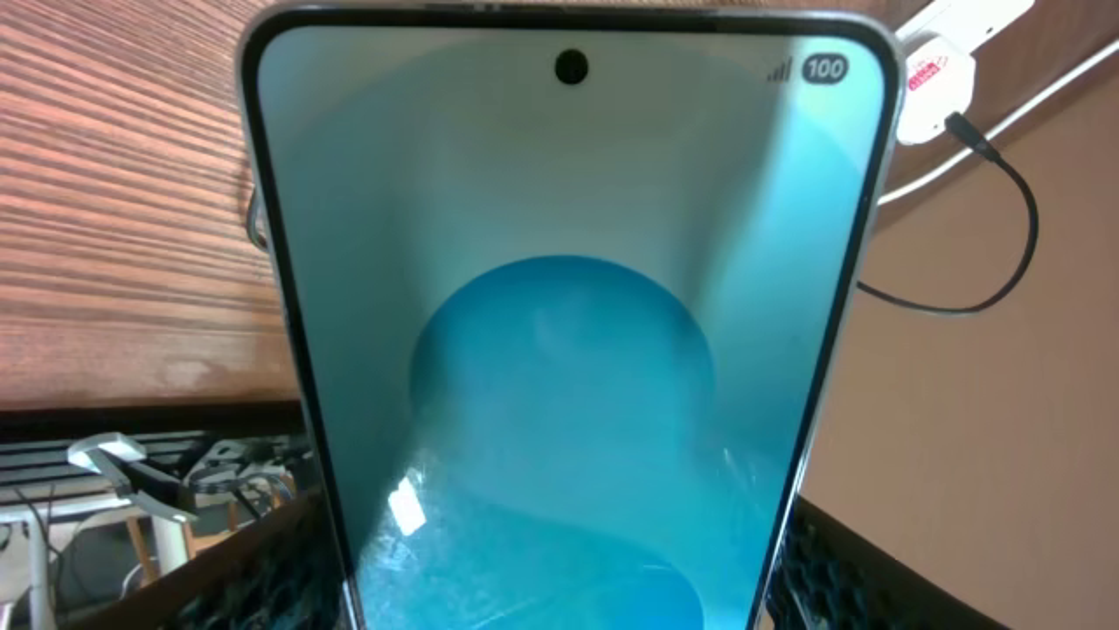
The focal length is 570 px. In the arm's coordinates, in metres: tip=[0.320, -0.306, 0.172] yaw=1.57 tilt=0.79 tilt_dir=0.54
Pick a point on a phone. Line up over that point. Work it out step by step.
Phone: pixel (569, 182)
Where the gripper would land: (555, 517)
Offset right in the image ≈ 0.015 m
Offset up in the image ≈ 0.051 m
Image right, in the arm's axes = (cos(yaw), sin(yaw)) = (cos(1.57), sin(1.57)) = (0.001, 1.000)
Image up, in the arm's axes = (-sin(yaw), cos(yaw)) = (-1.000, 0.001)
Move = offset right · image right + offset up · image up = 0.015 · (0.001, 1.000) + 0.051 · (-1.000, 0.001) = (-0.051, 0.015) m
Target = tip + move = (0.320, -0.306) + (-0.051, 0.015) = (0.269, -0.291) m
Distance to move = √((-0.051)² + 0.015²) = 0.053 m
Lined up already (within 0.02 m)? 0.053 ≥ 0.02, so no
